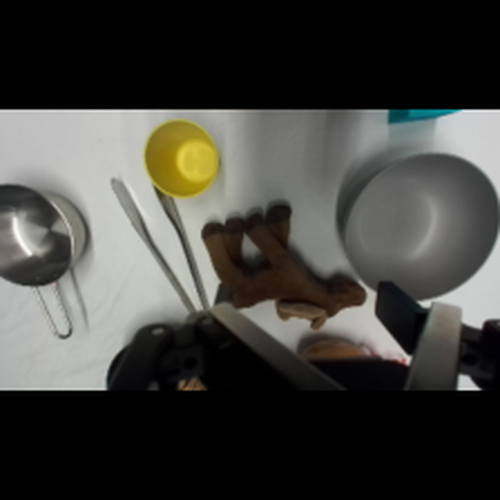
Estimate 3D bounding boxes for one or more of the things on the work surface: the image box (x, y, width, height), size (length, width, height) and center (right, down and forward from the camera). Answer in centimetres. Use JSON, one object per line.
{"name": "brown moose plush toy", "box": [203, 205, 163, 125], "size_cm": [20.3, 13.5, 5.1], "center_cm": [3.5, 2.6, 36.0]}
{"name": "yellow cup", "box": [145, 121, 74, 78], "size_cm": [7.8, 6.9, 6.6], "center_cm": [-7.7, -10.4, 32.4]}

